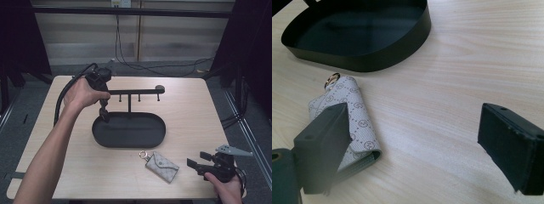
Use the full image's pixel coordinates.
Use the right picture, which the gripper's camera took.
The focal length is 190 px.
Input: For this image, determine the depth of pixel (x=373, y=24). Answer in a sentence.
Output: Pixel (x=373, y=24) sits 12.1 in from the camera.
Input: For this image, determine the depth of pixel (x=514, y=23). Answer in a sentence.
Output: Pixel (x=514, y=23) sits 8.5 in from the camera.
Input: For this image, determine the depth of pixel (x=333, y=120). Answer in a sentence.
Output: Pixel (x=333, y=120) sits 3.1 in from the camera.
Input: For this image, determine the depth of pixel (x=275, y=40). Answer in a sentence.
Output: Pixel (x=275, y=40) sits 16.2 in from the camera.
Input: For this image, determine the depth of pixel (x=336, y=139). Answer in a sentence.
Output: Pixel (x=336, y=139) sits 3.1 in from the camera.
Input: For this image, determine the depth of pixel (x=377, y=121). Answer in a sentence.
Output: Pixel (x=377, y=121) sits 7.6 in from the camera.
